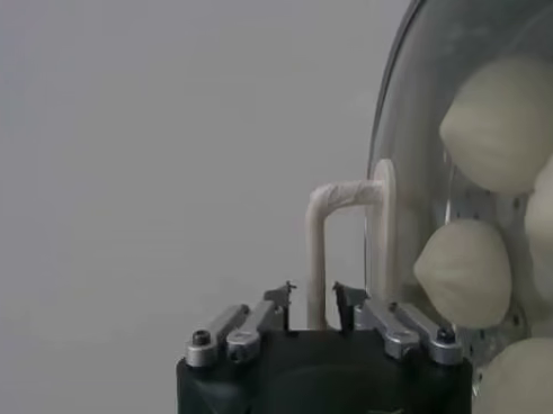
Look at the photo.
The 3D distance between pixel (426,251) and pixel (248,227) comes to two hundred seventy-seven millimetres.
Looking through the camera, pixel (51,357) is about four hundred eighty-four millimetres away.
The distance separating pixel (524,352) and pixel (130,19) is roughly five hundred seventy-five millimetres.
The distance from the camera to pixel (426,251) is two hundred sixty millimetres.
